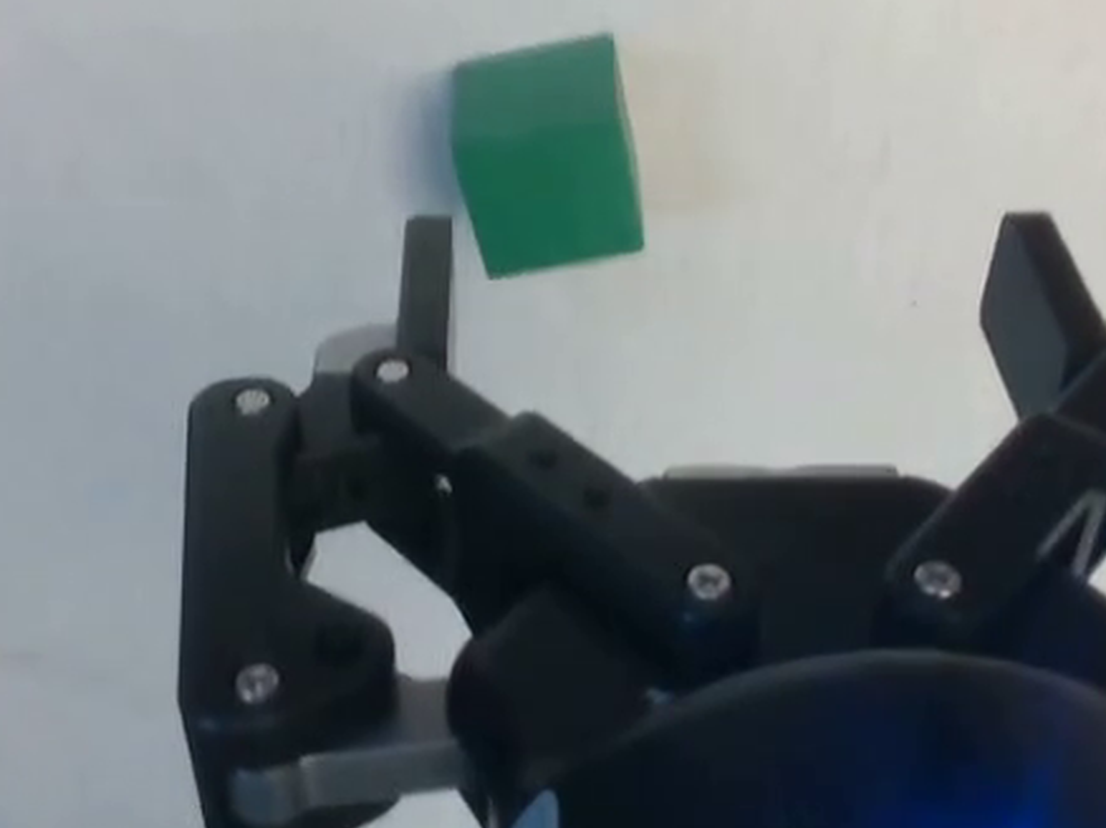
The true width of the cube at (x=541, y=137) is 5.1 cm.
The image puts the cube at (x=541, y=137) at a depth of 44.1 cm.
